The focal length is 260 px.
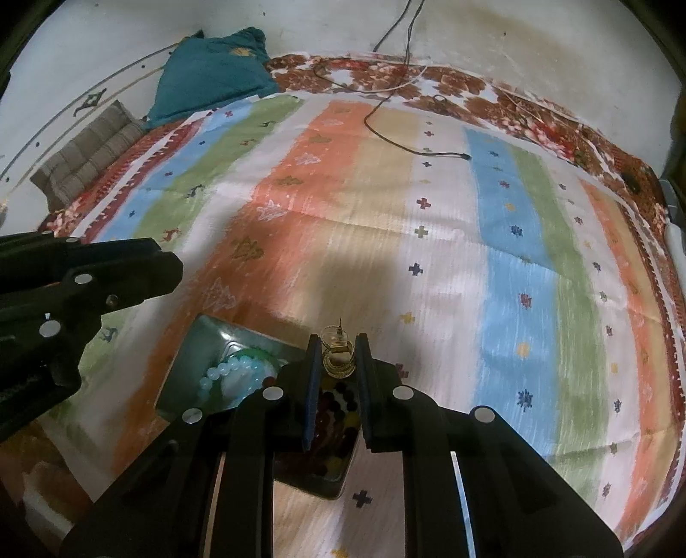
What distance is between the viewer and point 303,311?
254 mm

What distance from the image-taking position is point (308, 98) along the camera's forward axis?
545 mm

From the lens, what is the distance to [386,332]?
9.55 inches

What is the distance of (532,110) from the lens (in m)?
0.534

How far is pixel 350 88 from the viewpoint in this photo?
0.586 meters

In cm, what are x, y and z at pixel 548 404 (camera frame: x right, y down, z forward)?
(21.5, 12.8, 18.9)

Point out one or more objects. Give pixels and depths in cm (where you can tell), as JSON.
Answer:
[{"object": "small gold earring", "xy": [338, 354], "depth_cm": 11.8}, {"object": "pale bead bracelet", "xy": [227, 371]}]

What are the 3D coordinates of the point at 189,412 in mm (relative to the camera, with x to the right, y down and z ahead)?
(-47, 40, 64)

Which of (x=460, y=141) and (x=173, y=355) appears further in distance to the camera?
(x=460, y=141)

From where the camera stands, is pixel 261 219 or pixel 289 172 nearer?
pixel 261 219

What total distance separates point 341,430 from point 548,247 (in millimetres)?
363

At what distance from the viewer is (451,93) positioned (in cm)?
57.3

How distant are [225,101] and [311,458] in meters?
0.792

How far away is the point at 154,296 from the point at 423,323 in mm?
224

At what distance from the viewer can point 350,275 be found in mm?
277

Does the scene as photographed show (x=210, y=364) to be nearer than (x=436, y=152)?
Yes

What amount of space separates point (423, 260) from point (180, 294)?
0.272 meters

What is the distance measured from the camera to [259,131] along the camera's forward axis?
452mm
